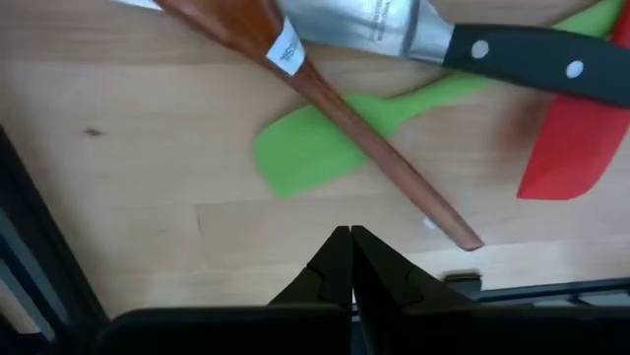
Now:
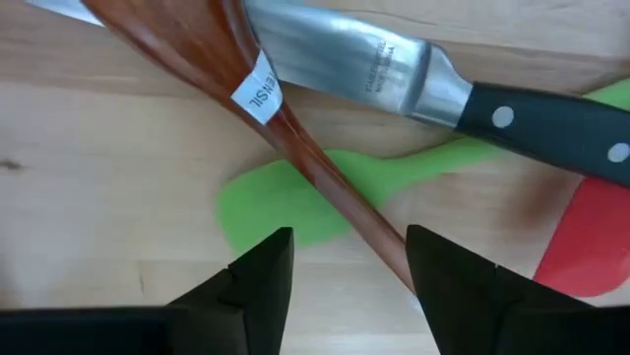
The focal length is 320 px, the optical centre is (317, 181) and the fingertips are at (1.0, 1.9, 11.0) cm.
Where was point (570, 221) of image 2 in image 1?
[546, 136]
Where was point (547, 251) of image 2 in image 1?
[529, 165]
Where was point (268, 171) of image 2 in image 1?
[294, 117]
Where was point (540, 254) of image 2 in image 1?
[524, 169]
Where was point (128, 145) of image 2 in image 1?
[180, 106]
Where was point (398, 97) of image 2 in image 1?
[395, 42]
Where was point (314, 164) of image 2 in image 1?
[334, 107]
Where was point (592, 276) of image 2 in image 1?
[566, 183]
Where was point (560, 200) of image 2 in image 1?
[539, 120]
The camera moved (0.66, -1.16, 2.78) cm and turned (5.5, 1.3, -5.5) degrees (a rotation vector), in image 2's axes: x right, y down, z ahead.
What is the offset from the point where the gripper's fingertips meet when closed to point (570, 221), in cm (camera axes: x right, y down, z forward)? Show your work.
Same point in image 1: (546, 136)
Lens distortion: small
Without the rotation = (546, 136) rotated by (-5.5, -1.3, 5.5) degrees = (536, 189)
Parallax in x = 536 − 570 = -34 px
Pixels from centre = 536 − 317 = 219 px
Depth = (focal length × move right − pixels from centre × move ahead) / parallax = (320 × 0.66 − 219 × 2.78) / (-34) = (211.2 − 608.82) / (-34) = -397.62 / (-34) = 11.7 cm
Right of the camera ≈ 9.4 cm
Down from the camera ≈ 1.5 cm
Offset = (right, down, depth) − fingertips = (9.4, 1.5, 11.7) − (1.0, 1.9, 11.0) = (8.4, -0.4, 0.7) cm
Would closing now pinch that exact spot? no
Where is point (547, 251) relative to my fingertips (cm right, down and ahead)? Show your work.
Same point in image 1: (529, 165)
Lens distortion: small
Without the rotation = (529, 165) rotated by (-5.5, -1.3, 5.5) degrees = (518, 216)
Parallax in y = 216 − 251 = -35 px
Pixels from centre = 216 − 181 = 35 px
Depth = (focal length × move down − pixels from centre × move ahead) / parallax = (320 × (-1.16) − 35 × 2.78) / (-35) = (-371.2 − 97.3) / (-35) = -468.5 / (-35) = 13.4 cm
Right of the camera ≈ 9.8 cm
Down from the camera ≈ 3.0 cm
Offset = (right, down, depth) − fingertips = (9.8, 3.0, 13.4) − (1.0, 1.9, 11.0) = (8.8, 1.1, 2.4) cm
Would closing now pinch that exact spot? no
